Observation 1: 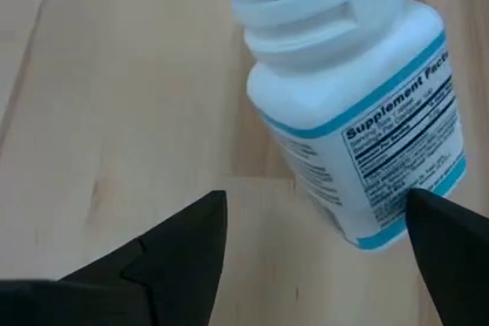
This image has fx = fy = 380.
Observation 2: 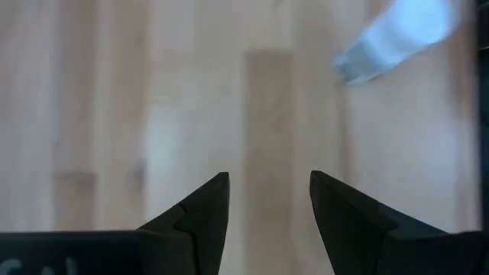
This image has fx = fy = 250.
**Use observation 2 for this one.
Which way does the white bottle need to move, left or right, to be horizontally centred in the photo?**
left

